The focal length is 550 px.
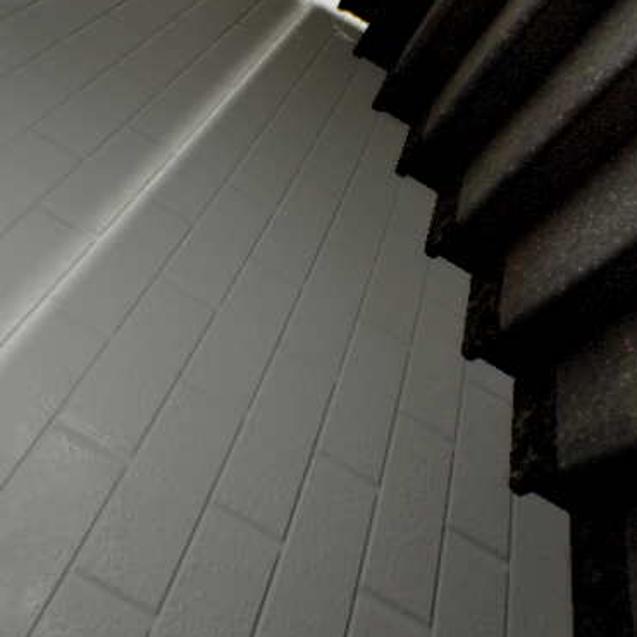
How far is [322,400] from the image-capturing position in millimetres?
1339

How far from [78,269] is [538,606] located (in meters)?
1.24

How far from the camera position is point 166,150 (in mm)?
1498

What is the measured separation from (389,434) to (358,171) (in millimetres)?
894

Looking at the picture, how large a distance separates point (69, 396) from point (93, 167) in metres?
0.62

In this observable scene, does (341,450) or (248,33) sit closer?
(341,450)

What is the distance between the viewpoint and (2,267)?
3.72 ft

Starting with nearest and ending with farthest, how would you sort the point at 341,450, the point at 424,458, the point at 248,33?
1. the point at 341,450
2. the point at 424,458
3. the point at 248,33

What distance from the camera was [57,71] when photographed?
146cm

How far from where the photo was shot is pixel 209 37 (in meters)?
1.86

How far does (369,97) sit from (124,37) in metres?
0.96

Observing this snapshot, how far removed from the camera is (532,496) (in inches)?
58.3

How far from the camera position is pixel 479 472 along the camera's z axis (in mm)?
1442

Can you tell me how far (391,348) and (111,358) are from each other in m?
0.72

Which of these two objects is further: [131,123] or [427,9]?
[427,9]

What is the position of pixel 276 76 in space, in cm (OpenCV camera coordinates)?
(-16, -89, 191)

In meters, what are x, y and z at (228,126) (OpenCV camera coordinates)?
(-0.29, -0.61, 1.66)

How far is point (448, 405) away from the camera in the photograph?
1503 millimetres

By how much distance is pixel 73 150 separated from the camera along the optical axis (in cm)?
136

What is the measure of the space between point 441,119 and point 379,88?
0.57m

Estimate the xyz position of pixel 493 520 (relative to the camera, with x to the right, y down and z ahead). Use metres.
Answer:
(0.39, 0.45, 1.39)

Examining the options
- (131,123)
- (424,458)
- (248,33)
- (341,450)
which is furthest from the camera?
(248,33)

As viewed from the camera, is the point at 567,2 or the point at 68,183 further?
the point at 567,2
